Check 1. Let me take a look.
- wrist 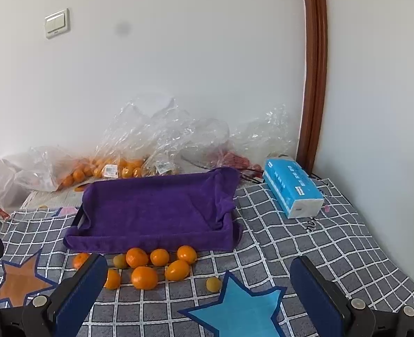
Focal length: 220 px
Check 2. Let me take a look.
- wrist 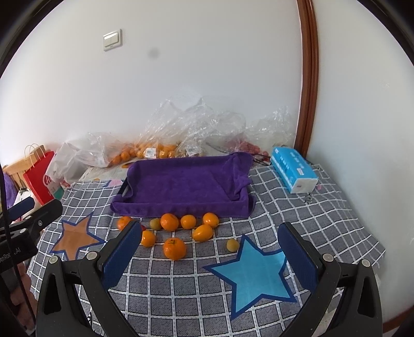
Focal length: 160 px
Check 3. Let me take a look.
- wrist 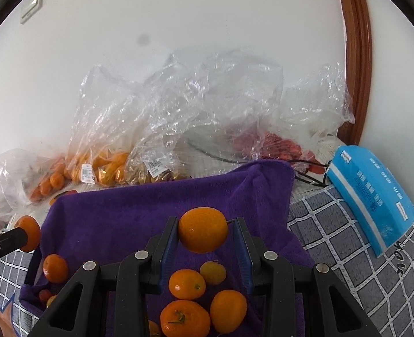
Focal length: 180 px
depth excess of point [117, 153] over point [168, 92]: 55 mm
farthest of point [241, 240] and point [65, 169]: point [65, 169]
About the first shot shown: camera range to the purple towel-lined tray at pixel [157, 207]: 471 mm
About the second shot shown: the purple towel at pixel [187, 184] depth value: 442 mm
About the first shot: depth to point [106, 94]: 572 mm
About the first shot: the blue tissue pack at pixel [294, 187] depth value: 428 mm
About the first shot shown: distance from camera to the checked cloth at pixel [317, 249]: 349 mm
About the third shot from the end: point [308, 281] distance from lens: 82 mm
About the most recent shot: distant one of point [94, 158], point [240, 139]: point [94, 158]
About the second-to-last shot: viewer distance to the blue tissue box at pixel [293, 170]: 377 mm
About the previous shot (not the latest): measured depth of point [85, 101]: 491 mm
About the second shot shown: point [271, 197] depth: 383 mm
